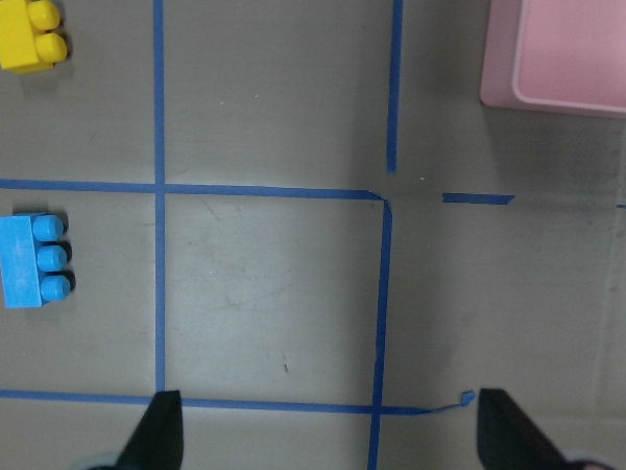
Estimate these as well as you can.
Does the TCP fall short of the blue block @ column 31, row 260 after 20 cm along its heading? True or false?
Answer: true
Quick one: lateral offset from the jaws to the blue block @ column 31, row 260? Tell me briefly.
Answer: 28.0 cm left.
